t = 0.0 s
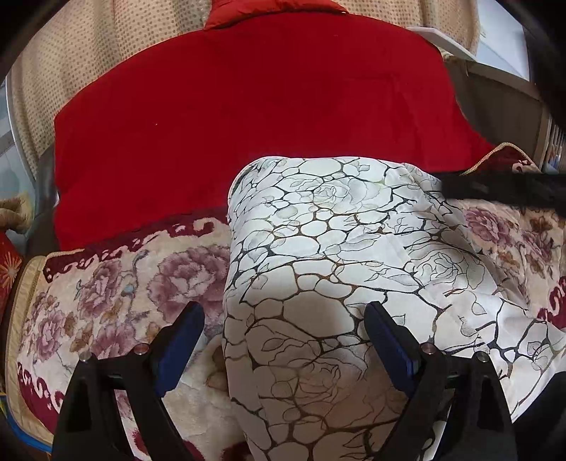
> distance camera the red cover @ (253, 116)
around 41.1 centimeters
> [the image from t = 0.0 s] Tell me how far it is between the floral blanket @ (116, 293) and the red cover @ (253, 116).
around 43.6 centimeters
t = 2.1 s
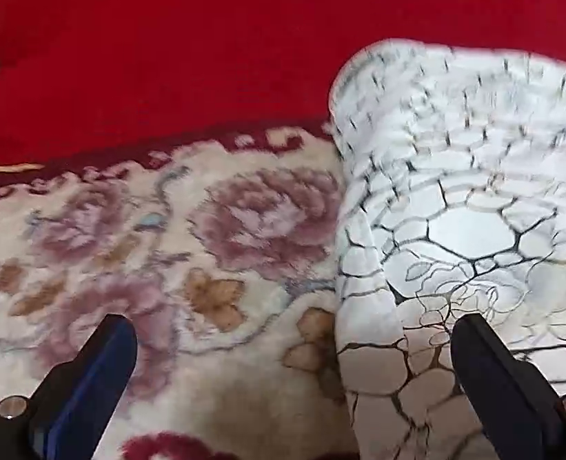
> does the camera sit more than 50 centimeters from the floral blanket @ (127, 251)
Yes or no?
no
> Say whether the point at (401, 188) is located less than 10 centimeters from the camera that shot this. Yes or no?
no
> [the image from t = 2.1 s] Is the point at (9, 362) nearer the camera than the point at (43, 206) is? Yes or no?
yes
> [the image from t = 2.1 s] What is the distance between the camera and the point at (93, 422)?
around 8.3 centimeters
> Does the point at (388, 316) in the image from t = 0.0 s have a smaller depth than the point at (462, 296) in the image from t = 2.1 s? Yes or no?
yes
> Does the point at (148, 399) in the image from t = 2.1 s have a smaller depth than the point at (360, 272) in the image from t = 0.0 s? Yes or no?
no
